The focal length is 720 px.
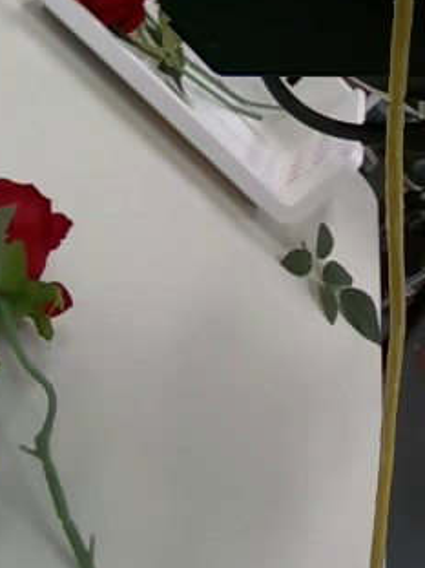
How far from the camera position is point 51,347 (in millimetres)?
437

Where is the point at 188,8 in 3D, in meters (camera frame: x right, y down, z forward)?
(-0.005, -0.060, 0.155)

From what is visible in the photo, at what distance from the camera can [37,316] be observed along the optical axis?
0.42m

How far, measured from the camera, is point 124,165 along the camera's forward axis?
0.62 metres

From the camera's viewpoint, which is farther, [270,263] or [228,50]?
[270,263]

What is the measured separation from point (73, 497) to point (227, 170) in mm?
401

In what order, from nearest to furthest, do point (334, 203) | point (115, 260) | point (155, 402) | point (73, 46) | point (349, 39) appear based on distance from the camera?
point (349, 39) → point (155, 402) → point (115, 260) → point (73, 46) → point (334, 203)

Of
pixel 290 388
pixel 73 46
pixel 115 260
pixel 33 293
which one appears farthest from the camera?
pixel 73 46

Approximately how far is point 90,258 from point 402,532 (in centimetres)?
174.2

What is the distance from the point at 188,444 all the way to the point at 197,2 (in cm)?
35.5

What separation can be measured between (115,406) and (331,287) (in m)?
0.37

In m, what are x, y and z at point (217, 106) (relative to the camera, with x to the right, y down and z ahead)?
(0.007, -0.208, 0.838)

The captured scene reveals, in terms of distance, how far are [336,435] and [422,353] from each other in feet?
7.76

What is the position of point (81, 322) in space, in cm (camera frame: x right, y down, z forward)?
(-8.3, 2.4, 46.8)

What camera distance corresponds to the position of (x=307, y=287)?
0.73 meters

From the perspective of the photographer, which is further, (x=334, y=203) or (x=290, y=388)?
(x=334, y=203)

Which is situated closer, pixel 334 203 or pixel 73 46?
pixel 73 46

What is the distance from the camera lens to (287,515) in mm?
491

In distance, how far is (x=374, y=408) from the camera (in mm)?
678

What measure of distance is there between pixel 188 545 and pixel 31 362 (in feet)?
0.45

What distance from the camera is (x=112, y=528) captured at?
0.39 m

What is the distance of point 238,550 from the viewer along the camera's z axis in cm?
44.1

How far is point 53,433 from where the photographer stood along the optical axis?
39.9 centimetres
